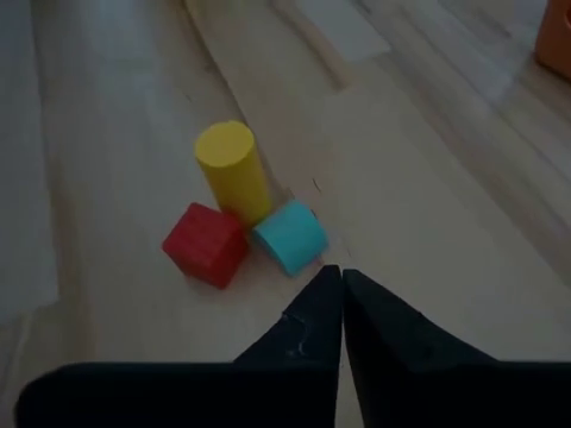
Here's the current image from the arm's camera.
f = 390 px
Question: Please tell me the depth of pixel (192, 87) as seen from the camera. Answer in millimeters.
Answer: Its depth is about 310 mm.

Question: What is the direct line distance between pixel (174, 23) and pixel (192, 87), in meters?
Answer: 0.097 m

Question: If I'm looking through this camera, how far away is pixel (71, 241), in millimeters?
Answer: 242 mm or so.

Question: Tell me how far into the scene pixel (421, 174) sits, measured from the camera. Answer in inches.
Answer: 9.5 in.

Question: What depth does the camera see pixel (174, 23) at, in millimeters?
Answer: 363 mm.

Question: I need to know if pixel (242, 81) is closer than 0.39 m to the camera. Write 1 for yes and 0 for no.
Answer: 1

